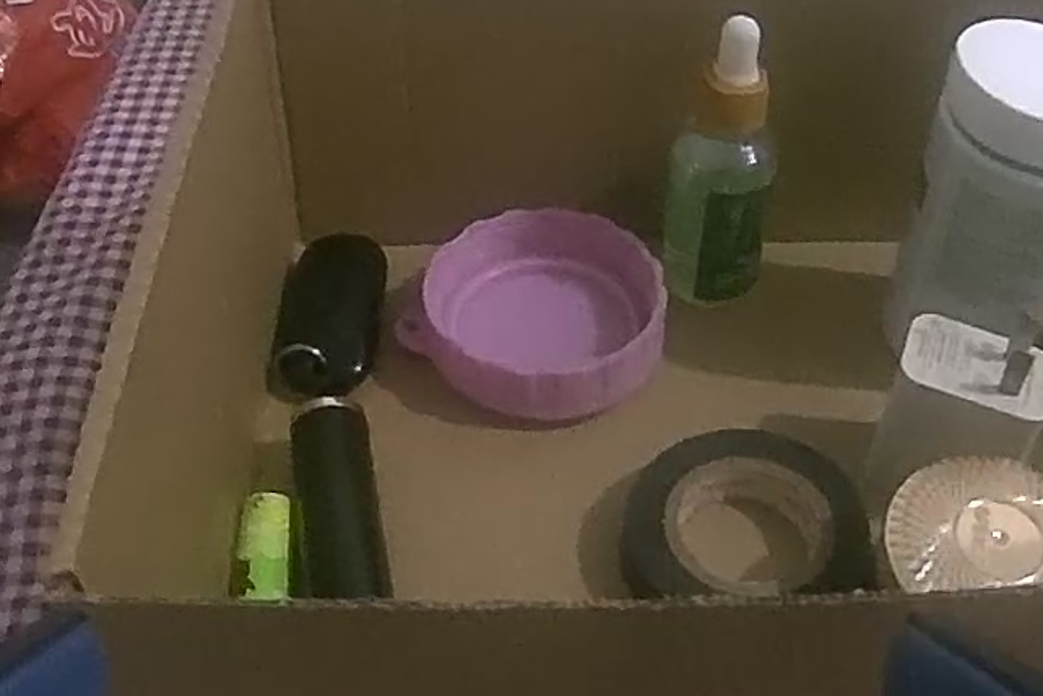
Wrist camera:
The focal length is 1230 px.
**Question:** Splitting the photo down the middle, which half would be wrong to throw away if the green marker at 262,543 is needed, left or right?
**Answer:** Left

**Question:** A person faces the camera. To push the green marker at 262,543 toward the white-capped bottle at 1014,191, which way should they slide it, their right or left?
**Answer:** Left

